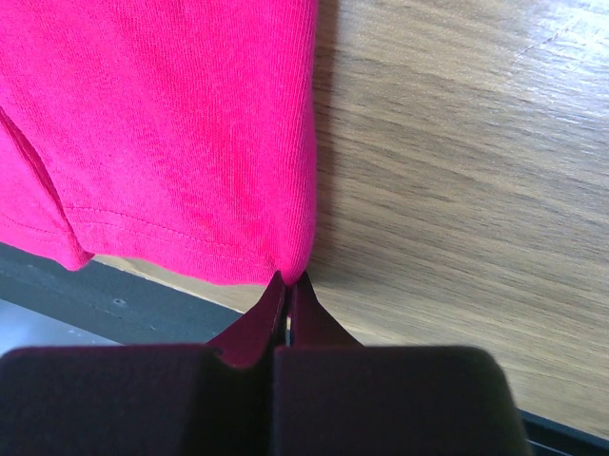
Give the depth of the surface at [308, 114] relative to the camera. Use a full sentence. In camera coordinates, the surface at [308, 114] has a depth of 91 mm.
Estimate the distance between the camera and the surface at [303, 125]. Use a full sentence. The surface at [303, 125] has a depth from the camera of 93 mm.
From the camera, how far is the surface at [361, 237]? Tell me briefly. The depth at the surface at [361, 237] is 122 mm.
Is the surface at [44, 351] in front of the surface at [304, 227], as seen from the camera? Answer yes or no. Yes
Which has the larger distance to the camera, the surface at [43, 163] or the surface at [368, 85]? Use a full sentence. In terms of distance to the camera, between the surface at [43, 163] and the surface at [368, 85] the larger belongs to the surface at [43, 163].
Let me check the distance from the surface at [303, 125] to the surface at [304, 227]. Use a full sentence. The distance separating the surface at [303, 125] and the surface at [304, 227] is roughly 35 mm.
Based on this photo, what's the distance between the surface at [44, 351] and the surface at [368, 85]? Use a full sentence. The Euclidean distance from the surface at [44, 351] to the surface at [368, 85] measures 76 mm.
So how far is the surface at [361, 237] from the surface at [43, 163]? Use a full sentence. The Euclidean distance from the surface at [361, 237] to the surface at [43, 163] measures 114 mm.
